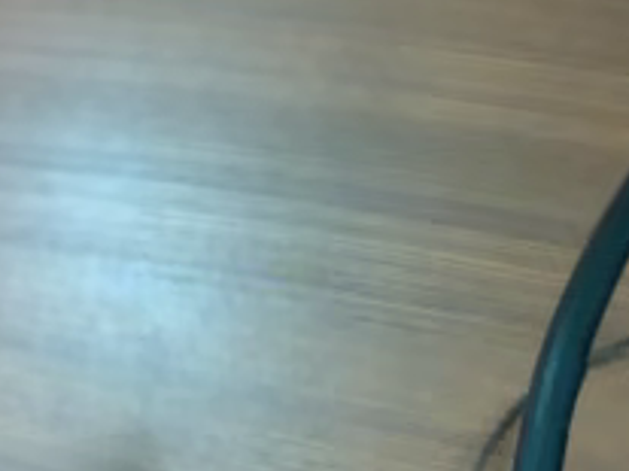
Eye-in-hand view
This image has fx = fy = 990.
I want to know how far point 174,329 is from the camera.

Point 174,329 sits about 51.5 cm away.

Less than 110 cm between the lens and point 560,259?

yes

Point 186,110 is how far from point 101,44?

7.0 cm

